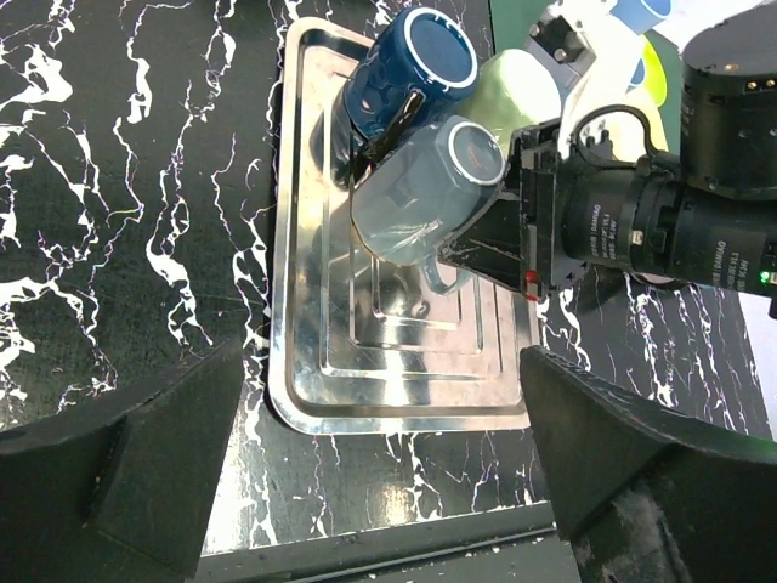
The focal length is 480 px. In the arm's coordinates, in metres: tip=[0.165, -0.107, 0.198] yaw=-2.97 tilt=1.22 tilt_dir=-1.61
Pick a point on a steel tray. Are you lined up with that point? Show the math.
Steel tray: pixel (376, 355)
Spot straight below the gripper: (240, 400)
Gap right in the image ~ 0.101 m
Gap up in the image ~ 0.040 m
Image right, in the arm's axes = (cos(yaw), sin(yaw)) = (cos(-2.97), sin(-2.97)) = (-0.985, -0.171)
Image up, in the arm's axes = (-sin(yaw), cos(yaw)) = (0.171, -0.985)
Move = gap right * image right + gap up * image up = 0.101 * (-0.985, -0.171) + 0.040 * (0.171, -0.985) = (-0.093, -0.057) m
New position = tip + move = (0.165, -0.107) + (-0.093, -0.057) = (0.072, -0.164) m
Length of the move = sqrt((-0.093)**2 + (-0.057)**2) = 0.109 m
Lined up (within 0.02 m)? 0.109 >= 0.02, so no
